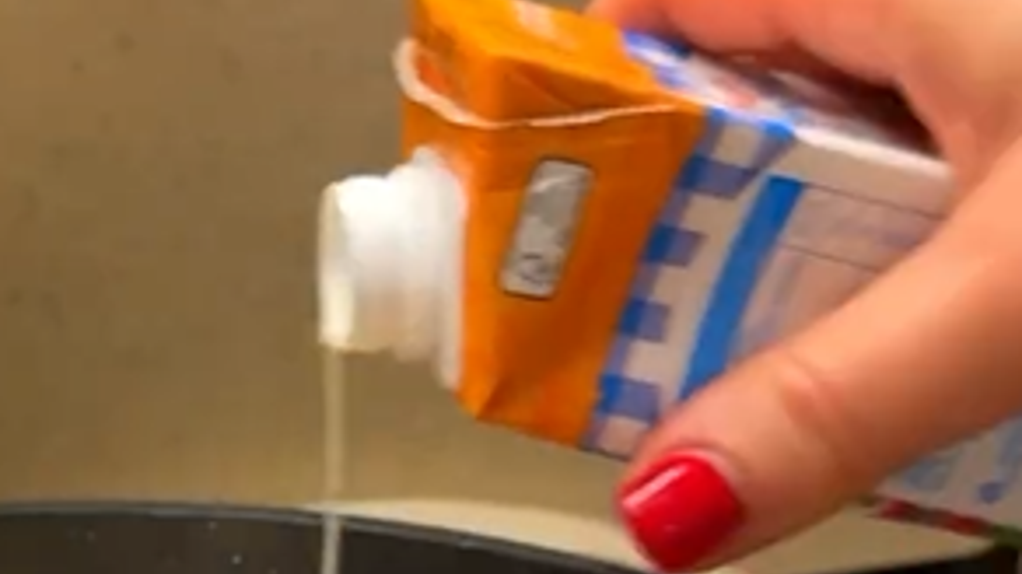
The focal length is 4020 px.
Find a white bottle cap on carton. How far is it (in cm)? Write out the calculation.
Pixel: (393, 264)
Edges: (393, 355), (400, 166)
Size in pixels = sqrt((400 - 393)^2 + (355 - 166)^2) = 189 px
Physical size ≈ 2.6 cm
Depth = focal length * physical size / size in pixels = 4020 * 2.6 / 189 = 55.3 cm
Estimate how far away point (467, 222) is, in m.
0.54
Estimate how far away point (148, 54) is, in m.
0.71
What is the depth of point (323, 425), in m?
0.75
